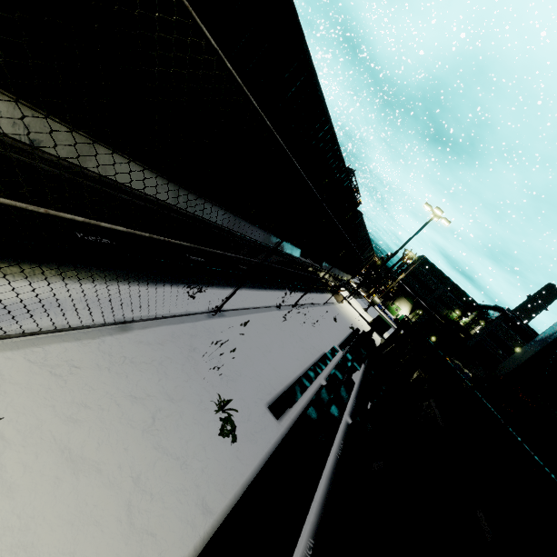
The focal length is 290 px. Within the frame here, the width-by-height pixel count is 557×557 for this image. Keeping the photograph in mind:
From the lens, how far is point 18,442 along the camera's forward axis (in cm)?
224

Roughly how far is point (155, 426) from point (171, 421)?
8.4 inches

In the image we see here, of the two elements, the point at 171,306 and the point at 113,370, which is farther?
the point at 171,306

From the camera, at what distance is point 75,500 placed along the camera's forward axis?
7.32ft

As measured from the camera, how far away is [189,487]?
9.59ft

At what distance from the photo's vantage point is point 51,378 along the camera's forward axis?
277cm

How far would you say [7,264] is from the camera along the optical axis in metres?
3.11

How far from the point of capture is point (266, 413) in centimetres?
475

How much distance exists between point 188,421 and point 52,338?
5.73ft

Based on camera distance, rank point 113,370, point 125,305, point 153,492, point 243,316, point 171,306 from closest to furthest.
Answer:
1. point 153,492
2. point 113,370
3. point 125,305
4. point 171,306
5. point 243,316

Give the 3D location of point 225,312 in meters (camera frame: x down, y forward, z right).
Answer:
(0.74, 6.32, -1.14)

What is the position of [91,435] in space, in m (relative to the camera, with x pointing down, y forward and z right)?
(1.42, 2.64, -1.68)

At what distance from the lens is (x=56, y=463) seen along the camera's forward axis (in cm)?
231

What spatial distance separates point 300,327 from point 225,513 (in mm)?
6799

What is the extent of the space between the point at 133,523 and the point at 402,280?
73.7 meters

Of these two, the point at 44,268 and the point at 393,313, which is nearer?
the point at 44,268

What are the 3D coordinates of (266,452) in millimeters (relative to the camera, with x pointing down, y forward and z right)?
(2461, 4085, -164)

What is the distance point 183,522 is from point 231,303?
4426 millimetres

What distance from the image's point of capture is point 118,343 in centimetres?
366

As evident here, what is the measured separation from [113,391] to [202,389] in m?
1.26

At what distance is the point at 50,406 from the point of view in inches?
102

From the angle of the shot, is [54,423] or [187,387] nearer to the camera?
[54,423]

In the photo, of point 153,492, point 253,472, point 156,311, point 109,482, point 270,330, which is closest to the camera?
point 109,482
